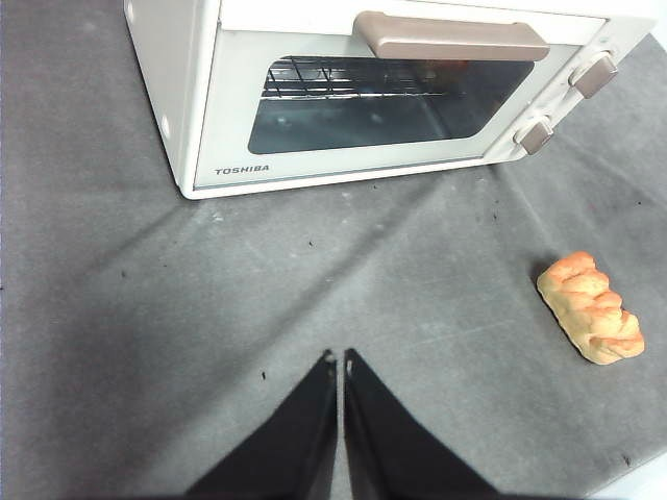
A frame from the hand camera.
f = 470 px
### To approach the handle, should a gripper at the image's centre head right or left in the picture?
right

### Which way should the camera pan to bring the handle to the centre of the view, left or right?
right

